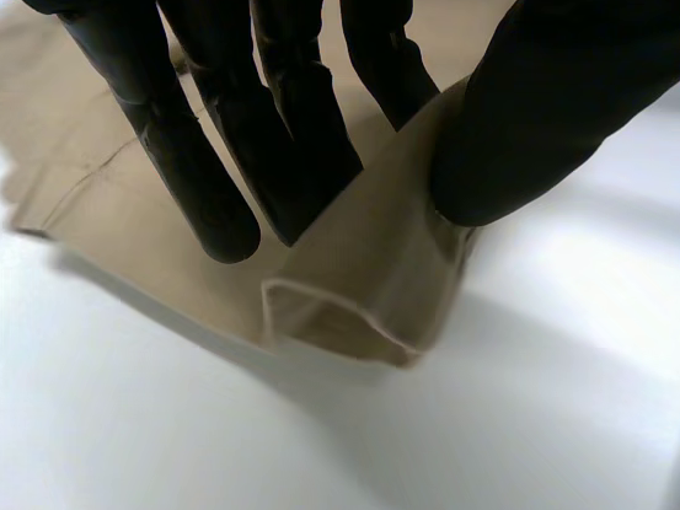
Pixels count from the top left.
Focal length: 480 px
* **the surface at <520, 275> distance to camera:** 257 mm
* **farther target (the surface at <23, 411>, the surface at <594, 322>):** the surface at <23, 411>
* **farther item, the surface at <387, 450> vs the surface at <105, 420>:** the surface at <105, 420>
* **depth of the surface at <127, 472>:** 262 mm
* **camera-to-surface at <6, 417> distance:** 289 mm
